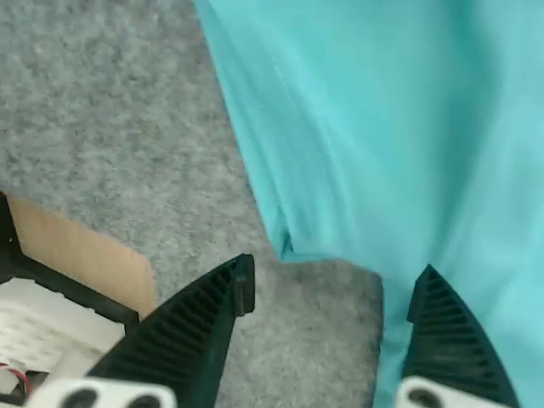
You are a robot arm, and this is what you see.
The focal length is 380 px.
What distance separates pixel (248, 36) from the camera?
About 12.9 cm.
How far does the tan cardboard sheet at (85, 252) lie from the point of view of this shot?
About 17.0 cm.
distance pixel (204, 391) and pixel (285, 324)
About 11.0 cm.
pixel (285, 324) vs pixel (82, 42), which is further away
Pixel (285, 324).
